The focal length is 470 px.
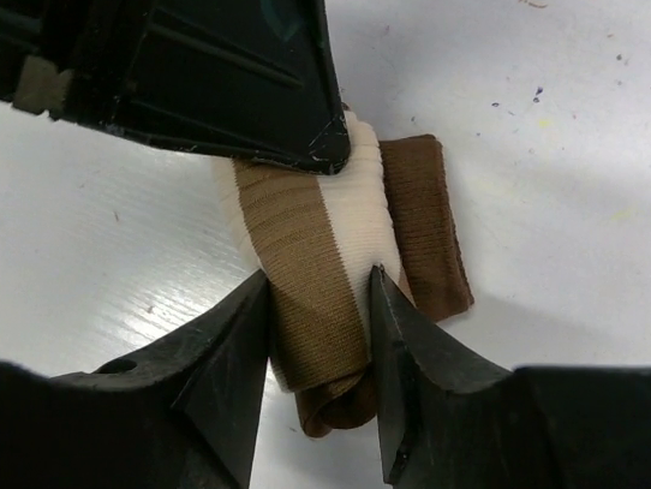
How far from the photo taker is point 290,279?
13.8 centimetres

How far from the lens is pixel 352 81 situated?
7.09 inches

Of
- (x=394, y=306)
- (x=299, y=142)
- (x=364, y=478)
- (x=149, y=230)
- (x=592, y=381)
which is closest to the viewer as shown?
(x=592, y=381)

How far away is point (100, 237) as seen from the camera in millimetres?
185

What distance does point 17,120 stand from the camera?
19.6cm

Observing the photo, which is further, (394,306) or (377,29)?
(377,29)

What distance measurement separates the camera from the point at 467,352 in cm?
8.5

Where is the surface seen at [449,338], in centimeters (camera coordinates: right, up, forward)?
(2.5, -1.8, 9.3)

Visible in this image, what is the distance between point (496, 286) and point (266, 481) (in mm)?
105

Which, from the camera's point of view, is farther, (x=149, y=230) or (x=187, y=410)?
(x=149, y=230)

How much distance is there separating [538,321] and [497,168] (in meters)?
0.056

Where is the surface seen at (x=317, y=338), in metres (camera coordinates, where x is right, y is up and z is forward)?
(-0.002, -0.026, 0.135)

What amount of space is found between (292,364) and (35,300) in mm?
115

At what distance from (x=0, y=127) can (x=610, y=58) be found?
244 mm

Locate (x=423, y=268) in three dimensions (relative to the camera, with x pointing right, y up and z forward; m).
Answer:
(0.033, -0.008, 0.158)

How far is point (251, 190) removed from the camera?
143mm

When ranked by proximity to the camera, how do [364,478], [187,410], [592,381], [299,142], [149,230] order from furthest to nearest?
[149,230] → [364,478] → [299,142] → [187,410] → [592,381]

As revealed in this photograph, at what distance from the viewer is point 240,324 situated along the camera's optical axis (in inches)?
4.07

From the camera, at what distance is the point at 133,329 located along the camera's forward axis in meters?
0.179

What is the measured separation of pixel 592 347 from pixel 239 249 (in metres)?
0.123

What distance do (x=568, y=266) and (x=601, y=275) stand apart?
11mm

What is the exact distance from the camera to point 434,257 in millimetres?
158

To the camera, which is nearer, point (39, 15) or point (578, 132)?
point (39, 15)
